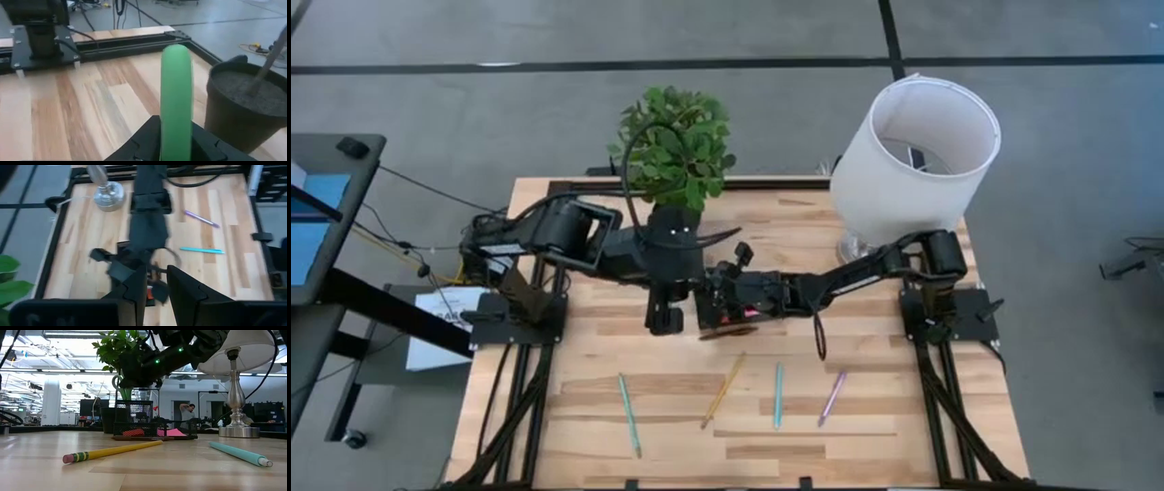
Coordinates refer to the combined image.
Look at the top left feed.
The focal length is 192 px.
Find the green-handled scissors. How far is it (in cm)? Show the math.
Position in the image: (175, 88)
Edges: (159, 118), (191, 119)
Size in pixels = sqrt((191 - 159)^2 + (119 - 118)^2) = 32 px
Real size: about 1.2 cm
Depth = focal length * real size / size in pixels = 192 * 1.2 / 32 = 7.2 cm
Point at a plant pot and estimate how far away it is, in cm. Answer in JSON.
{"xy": [253, 105], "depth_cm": 23.1}
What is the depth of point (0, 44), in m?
0.456
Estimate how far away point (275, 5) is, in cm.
418.5
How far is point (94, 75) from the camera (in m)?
0.399
